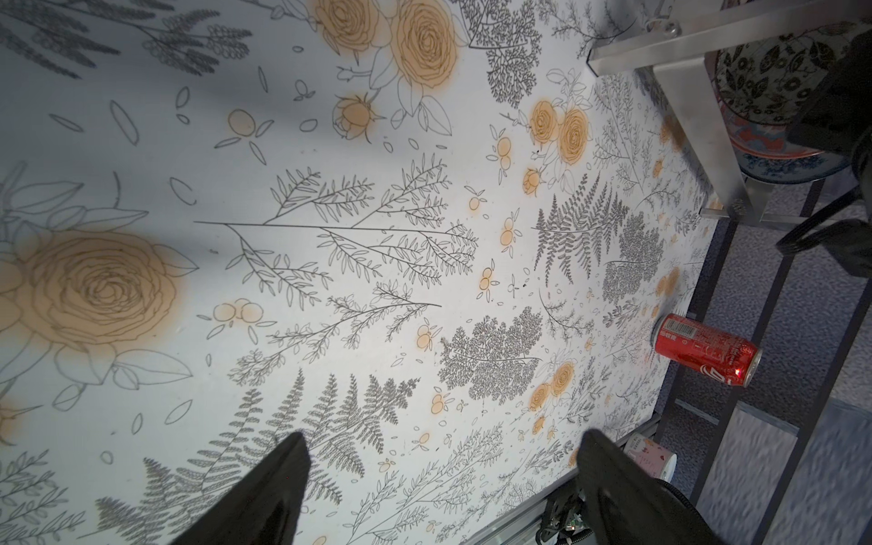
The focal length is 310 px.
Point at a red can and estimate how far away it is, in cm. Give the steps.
Position in the image: (715, 353)
Opposite edges: (695, 369), (713, 328)
Size in pixels = √((713 − 695)² + (369 − 328)²) = 45 px
True size ≈ 6.1 cm
Depth = focal length × true size / size in pixels = 310 × 6.1 / 45 = 42.0 cm
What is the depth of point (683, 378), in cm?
64.0
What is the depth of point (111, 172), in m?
0.107
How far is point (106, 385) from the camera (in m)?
0.120
